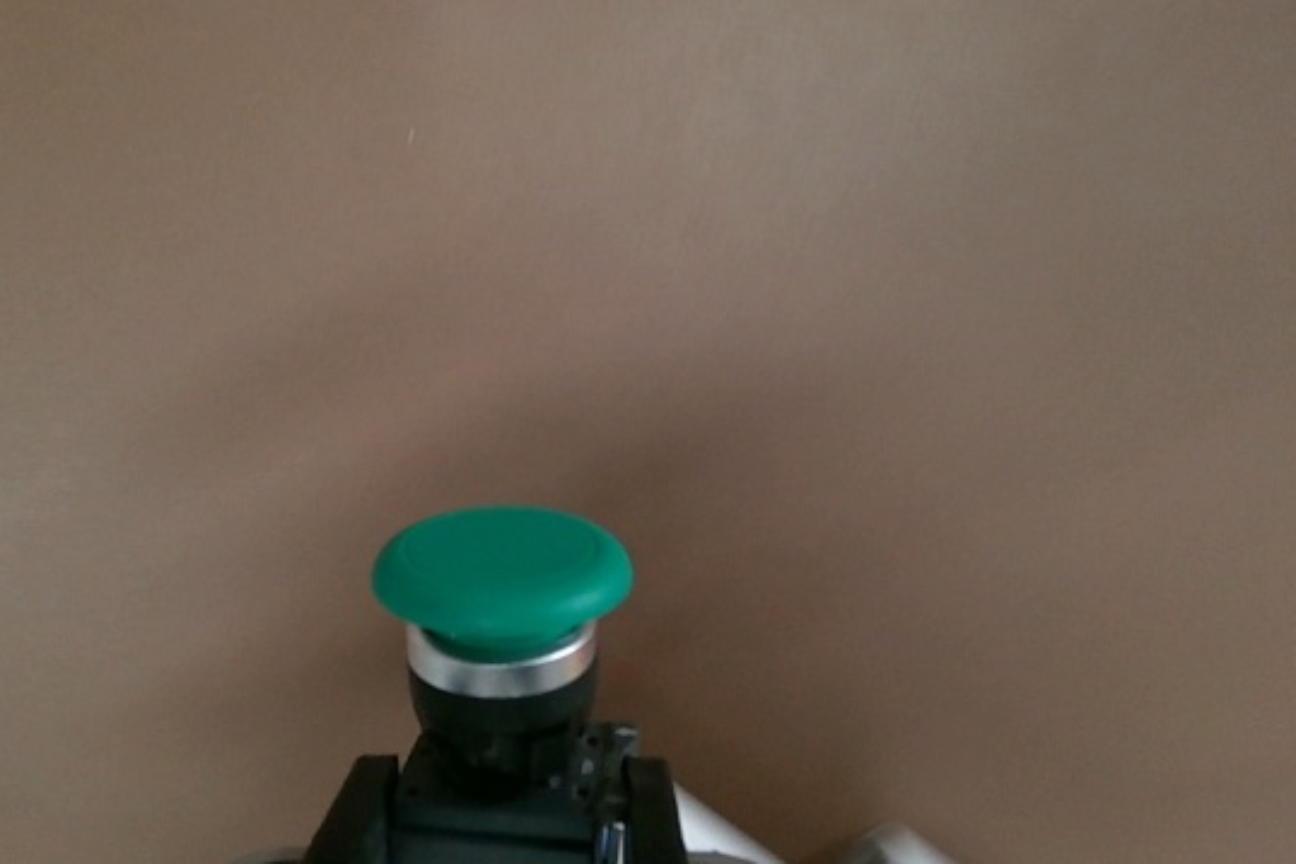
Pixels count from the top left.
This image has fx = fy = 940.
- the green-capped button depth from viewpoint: 138 millimetres
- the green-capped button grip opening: 39 millimetres
